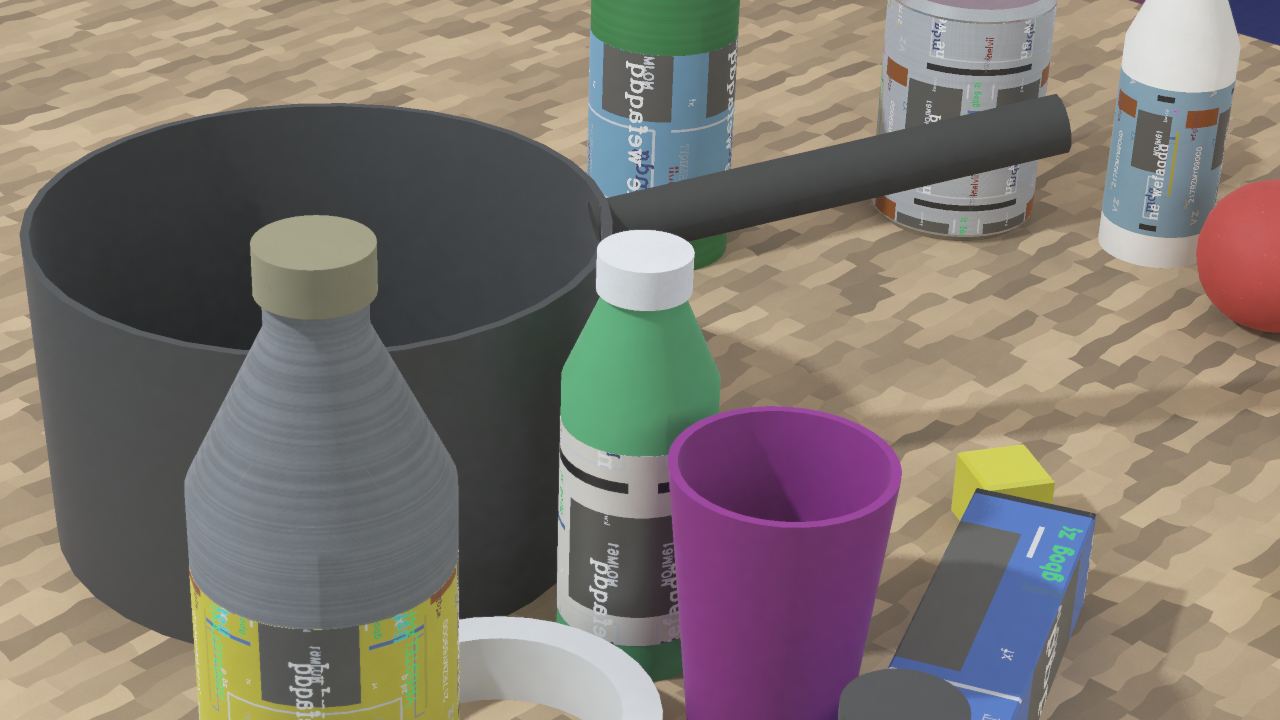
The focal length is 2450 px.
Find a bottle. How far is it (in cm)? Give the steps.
Position in the image: (322, 507)
Opposite edges: (189, 468), (455, 467)
Apparent size = sqrt((455 - 189)^2 + (468 - 467)^2) = 266 px
Physical size: about 6.6 cm
Distance = focal length * physical size / apparent size = 2450 * 6.6 / 266 = 60.8 cm
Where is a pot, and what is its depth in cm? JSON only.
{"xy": [440, 274], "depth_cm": 94.7}
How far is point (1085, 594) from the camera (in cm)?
85.6
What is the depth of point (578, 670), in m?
0.776
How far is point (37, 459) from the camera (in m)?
0.912
